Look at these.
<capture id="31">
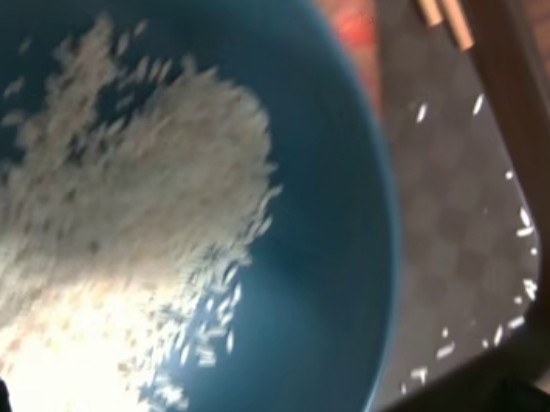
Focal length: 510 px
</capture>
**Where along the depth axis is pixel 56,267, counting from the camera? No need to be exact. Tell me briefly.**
15 centimetres from the camera.

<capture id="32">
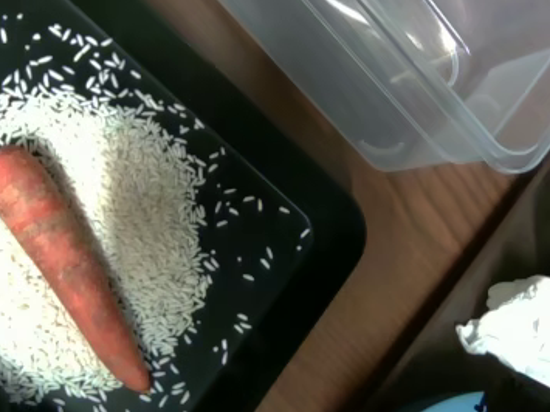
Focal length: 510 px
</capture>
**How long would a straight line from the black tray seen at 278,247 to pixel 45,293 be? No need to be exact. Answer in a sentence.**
I get 12 centimetres.

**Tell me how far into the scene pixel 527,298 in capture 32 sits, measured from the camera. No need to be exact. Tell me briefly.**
Estimated at 29 centimetres.

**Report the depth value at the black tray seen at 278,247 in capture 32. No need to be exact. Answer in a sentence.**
It's roughly 28 centimetres from the lens.

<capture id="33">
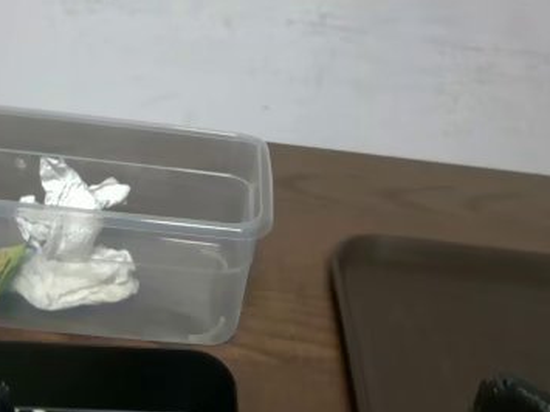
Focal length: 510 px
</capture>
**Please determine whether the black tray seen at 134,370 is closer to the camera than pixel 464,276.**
Yes.

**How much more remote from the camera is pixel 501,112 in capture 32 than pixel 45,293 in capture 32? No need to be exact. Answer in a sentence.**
Pixel 501,112 in capture 32 is farther by 4 centimetres.

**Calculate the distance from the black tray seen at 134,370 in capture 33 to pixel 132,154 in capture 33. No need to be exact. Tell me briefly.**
Straight line: 17 centimetres.

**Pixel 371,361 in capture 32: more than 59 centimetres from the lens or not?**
No.

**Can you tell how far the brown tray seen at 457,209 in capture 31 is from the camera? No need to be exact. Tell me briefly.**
Approximately 19 centimetres.

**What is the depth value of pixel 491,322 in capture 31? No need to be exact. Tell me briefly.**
19 centimetres.

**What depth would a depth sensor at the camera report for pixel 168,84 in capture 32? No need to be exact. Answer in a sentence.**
I'd estimate 26 centimetres.

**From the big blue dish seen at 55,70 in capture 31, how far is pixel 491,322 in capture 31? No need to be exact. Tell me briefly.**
Somewhere around 18 centimetres.

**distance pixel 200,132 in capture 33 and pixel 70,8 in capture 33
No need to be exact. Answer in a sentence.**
My estimate is 29 centimetres.

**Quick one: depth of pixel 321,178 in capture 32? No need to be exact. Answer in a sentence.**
I'd say 26 centimetres.

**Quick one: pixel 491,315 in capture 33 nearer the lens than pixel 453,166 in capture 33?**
Yes.

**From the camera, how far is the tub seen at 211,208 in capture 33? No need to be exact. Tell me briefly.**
Roughly 39 centimetres.

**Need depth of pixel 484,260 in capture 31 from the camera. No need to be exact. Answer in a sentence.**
I'd say 19 centimetres.

